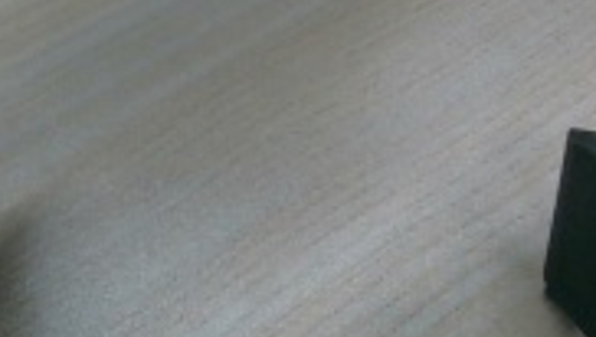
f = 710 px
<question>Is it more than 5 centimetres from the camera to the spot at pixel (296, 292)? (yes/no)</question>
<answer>yes</answer>
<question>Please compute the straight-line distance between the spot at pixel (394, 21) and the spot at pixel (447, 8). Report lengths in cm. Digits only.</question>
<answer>1.0</answer>
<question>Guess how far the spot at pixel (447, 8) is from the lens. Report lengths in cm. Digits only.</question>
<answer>13.0</answer>
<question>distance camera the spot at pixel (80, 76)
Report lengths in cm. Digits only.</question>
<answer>11.5</answer>
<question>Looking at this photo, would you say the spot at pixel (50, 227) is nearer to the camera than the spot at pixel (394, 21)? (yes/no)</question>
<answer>yes</answer>
